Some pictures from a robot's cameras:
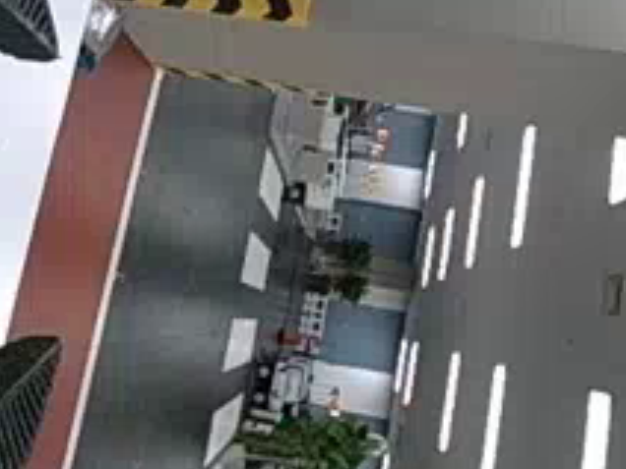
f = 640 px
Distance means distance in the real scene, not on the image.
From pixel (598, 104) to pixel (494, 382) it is 4.38 m.
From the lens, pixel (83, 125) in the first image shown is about 2.62 m away.
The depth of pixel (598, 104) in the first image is 2.55 m.
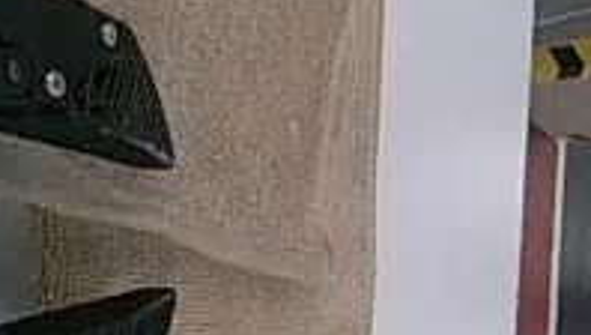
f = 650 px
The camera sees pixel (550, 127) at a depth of 2.63 m.
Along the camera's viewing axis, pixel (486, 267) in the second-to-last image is 7.89 m out.
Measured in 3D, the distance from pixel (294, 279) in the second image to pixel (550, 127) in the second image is 2.60 m.
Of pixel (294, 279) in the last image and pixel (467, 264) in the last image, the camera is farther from pixel (467, 264) in the last image.
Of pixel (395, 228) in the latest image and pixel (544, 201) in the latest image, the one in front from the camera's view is pixel (395, 228) in the latest image.
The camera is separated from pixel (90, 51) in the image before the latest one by 2.14 m.
